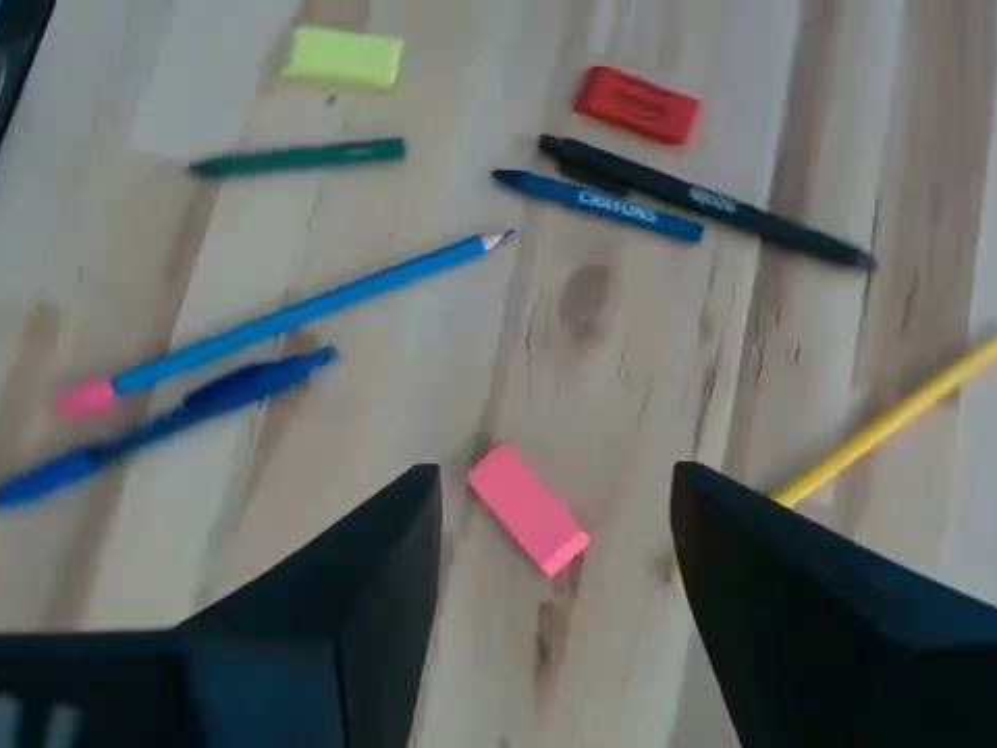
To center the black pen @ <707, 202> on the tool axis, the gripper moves 2.9in right and 1.0in up.
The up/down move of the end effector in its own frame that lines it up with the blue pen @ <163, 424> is 2.0in down.
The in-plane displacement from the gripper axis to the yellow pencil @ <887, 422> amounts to 5.5in right and 2.1in down.
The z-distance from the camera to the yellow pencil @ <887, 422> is 10.3in.
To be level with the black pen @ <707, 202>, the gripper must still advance 7.3in.
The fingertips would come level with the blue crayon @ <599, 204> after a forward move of 7.3in.
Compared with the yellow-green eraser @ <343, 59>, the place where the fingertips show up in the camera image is lower.
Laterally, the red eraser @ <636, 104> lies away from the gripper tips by 1.8in right.
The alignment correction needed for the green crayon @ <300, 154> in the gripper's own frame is 3.7in left and 1.8in up.
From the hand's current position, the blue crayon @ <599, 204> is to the right.
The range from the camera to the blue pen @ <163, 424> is 10.0in.
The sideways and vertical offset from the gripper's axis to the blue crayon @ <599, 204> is 1.2in right and 1.0in up.
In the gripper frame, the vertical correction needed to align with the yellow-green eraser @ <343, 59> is 3.2in up.
